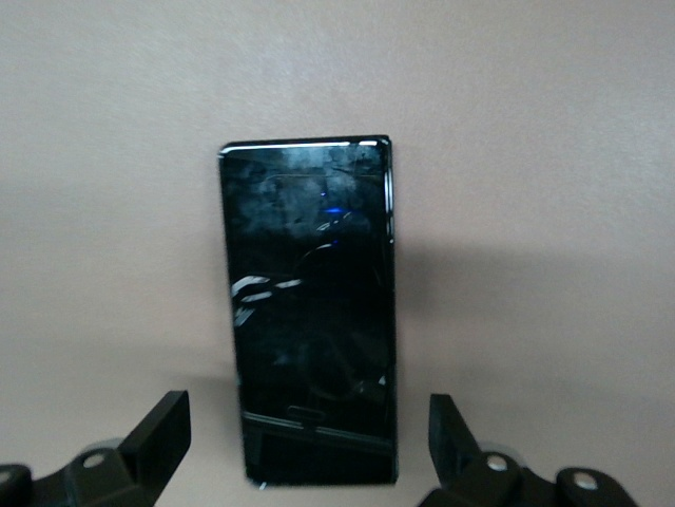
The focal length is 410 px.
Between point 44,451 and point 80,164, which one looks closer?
point 80,164

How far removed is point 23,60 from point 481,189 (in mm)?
200

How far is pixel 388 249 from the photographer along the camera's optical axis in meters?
0.17

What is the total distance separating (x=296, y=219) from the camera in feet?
0.55

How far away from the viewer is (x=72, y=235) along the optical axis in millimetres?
180

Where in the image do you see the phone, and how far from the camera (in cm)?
[309,306], 17.3 cm

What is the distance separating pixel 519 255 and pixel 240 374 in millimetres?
136

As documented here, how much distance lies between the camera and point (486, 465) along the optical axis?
0.10 meters

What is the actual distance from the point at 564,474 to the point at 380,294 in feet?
0.30

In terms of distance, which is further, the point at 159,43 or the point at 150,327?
the point at 150,327

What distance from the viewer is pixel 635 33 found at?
0.17 m

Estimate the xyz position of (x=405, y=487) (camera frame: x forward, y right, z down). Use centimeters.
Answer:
(20.5, 3.3, 11.7)

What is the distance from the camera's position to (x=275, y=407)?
18.1cm

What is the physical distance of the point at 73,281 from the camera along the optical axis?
0.604 ft

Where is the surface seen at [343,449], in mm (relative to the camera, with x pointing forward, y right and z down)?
(182, 1, 87)

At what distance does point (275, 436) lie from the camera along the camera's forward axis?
0.18 meters

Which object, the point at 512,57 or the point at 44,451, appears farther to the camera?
the point at 44,451

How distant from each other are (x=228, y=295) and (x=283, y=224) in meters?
0.04
